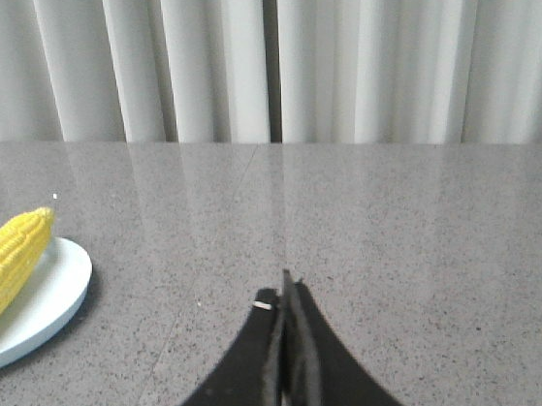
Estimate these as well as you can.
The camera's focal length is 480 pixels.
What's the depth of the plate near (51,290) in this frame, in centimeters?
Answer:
43.1 cm
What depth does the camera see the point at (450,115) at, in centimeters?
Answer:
70.9 cm
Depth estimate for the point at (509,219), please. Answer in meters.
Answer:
0.513 m
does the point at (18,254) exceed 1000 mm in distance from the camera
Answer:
no
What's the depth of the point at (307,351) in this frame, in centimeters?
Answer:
8.3 cm
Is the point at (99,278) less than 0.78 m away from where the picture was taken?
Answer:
yes
